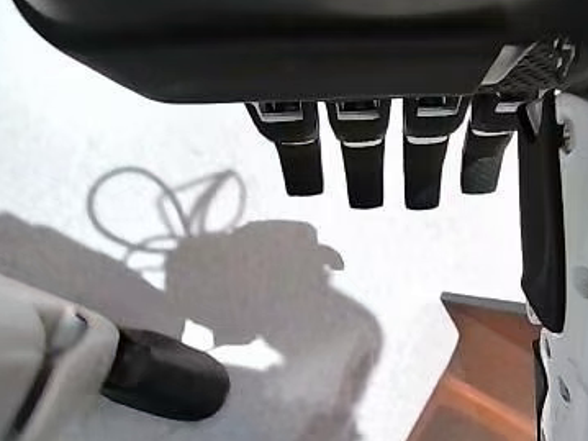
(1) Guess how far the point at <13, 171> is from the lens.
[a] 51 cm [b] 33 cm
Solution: [a]
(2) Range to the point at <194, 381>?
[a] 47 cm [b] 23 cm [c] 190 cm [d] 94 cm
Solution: [a]
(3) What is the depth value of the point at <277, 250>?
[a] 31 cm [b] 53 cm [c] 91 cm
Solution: [b]
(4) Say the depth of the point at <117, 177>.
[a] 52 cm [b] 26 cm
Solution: [a]
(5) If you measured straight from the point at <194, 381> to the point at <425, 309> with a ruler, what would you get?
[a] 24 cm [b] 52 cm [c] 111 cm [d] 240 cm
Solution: [a]
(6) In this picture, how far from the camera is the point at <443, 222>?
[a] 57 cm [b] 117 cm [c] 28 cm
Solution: [a]
